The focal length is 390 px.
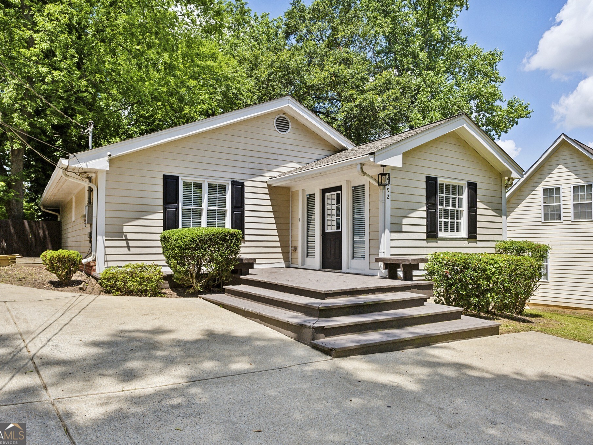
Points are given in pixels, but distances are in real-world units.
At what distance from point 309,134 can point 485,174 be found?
186 inches

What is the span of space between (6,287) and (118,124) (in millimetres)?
11960

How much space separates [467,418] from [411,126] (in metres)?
19.0

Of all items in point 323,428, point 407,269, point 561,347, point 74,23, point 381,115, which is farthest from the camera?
point 381,115

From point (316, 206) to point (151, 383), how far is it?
6.75 m

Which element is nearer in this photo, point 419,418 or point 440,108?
point 419,418

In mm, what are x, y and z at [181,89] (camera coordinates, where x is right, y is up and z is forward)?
(-5381, 6244, 18122)

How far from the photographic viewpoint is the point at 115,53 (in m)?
16.0

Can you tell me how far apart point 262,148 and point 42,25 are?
34.7 ft

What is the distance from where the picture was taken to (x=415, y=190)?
8478 millimetres

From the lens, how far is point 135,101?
1773 centimetres

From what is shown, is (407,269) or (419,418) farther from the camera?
(407,269)

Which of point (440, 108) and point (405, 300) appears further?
point (440, 108)

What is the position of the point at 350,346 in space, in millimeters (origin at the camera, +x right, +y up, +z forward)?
(584, -1347, 4205)

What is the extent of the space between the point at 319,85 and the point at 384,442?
1954 cm

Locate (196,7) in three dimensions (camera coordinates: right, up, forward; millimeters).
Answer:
(-3468, 7453, 13397)

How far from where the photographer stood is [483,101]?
2075cm

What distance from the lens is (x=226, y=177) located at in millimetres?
9383

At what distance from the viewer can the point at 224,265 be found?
7.54 meters

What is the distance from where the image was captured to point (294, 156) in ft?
34.3

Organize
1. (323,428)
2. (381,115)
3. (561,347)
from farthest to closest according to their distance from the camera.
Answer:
(381,115) > (561,347) > (323,428)

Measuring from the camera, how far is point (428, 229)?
28.3 ft

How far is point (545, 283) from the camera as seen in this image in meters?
14.3
